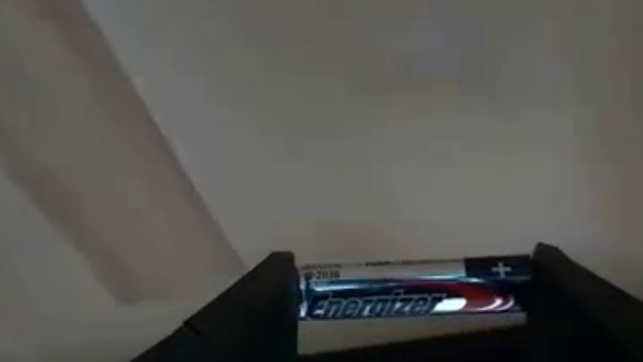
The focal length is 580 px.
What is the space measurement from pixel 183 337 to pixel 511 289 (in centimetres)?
5.3

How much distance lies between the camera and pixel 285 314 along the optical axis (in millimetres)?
87

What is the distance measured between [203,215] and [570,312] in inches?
3.99

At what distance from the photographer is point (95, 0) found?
0.119m

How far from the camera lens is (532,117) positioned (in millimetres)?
125

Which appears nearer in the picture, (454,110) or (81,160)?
(454,110)

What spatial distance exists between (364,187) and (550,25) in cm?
5.7

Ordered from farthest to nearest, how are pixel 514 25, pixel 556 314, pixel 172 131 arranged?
pixel 172 131
pixel 514 25
pixel 556 314

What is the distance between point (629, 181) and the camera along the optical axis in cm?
13.3

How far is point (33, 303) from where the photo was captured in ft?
0.626

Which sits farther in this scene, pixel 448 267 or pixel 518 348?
pixel 518 348

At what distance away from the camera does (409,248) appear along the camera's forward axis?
156mm

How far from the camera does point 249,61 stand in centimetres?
12.4

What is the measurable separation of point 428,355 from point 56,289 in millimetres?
117

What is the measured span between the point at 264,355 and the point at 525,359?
4.66 inches

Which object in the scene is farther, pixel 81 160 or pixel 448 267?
pixel 81 160

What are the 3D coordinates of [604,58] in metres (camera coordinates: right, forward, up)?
(0.057, 0.114, 0.025)

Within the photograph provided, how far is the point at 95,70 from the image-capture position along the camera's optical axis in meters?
0.130

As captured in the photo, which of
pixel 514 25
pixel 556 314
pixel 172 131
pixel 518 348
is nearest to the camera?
pixel 556 314

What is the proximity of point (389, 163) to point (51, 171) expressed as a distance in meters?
0.086

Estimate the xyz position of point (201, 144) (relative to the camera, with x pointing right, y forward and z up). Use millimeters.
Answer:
(-28, 140, 9)

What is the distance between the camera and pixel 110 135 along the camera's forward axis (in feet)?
0.463

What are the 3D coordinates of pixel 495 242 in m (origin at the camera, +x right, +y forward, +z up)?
(0.046, 0.151, -0.016)
